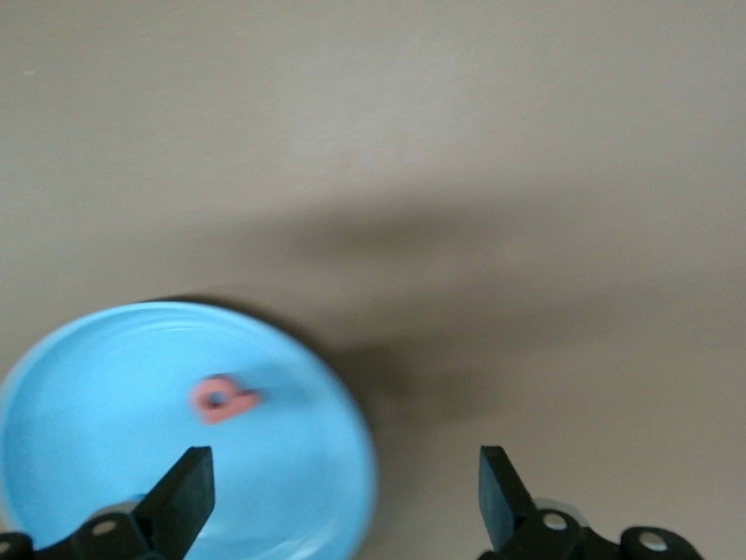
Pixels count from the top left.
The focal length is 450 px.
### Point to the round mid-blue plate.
(106, 386)

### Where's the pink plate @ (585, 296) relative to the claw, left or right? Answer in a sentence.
I don't see a pink plate.

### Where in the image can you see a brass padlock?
I can't answer that: there isn't a brass padlock in the photo.

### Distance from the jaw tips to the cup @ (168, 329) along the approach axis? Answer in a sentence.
I'd need a view that shows the cup, and this one doesn't.

